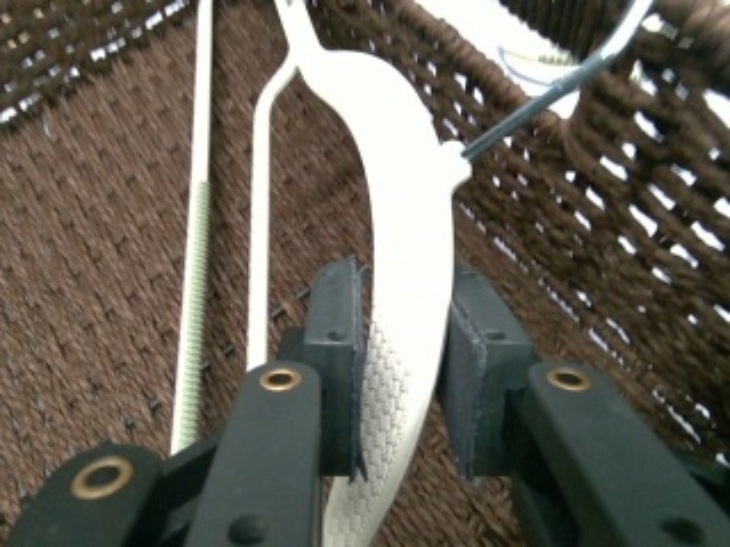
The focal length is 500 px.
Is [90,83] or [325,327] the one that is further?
[90,83]

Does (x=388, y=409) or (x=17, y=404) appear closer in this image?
(x=388, y=409)

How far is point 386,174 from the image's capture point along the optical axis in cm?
8.9

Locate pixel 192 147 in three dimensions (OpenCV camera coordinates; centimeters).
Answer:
(-8.2, -6.0, 23.2)

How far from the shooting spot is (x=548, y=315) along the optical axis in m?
0.19

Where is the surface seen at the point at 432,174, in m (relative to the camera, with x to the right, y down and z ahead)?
(0.011, -0.017, 0.085)

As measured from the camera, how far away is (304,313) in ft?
0.65

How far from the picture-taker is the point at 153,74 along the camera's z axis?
256 millimetres

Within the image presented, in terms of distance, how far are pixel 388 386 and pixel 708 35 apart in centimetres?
8.2

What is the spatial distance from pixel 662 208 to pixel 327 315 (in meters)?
0.09

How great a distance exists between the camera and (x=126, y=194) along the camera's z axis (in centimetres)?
23.1

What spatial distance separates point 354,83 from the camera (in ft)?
0.31

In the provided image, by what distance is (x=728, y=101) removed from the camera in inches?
3.65

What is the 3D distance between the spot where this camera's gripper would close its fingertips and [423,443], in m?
0.09

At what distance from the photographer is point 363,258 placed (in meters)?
0.20

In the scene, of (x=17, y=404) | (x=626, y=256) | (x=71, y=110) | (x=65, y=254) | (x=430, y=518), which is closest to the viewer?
(x=626, y=256)

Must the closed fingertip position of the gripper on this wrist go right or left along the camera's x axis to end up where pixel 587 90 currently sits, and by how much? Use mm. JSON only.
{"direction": "right", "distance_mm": 46}

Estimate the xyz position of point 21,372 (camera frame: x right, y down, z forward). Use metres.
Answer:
(-0.148, 0.043, 0.206)

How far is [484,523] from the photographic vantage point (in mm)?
167

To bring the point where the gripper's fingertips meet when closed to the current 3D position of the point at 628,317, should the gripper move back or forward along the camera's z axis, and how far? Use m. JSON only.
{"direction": "forward", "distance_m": 0.050}

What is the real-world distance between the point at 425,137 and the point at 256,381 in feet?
0.16

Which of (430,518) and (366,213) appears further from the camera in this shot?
(366,213)

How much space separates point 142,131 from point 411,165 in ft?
0.67

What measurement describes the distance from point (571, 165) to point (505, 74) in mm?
35

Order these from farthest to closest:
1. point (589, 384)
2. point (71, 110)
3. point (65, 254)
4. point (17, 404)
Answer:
1. point (71, 110)
2. point (65, 254)
3. point (17, 404)
4. point (589, 384)

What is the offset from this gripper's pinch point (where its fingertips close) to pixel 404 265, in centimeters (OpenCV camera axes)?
(0.2, -0.9, -2.7)

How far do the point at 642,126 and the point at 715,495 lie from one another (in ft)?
0.26
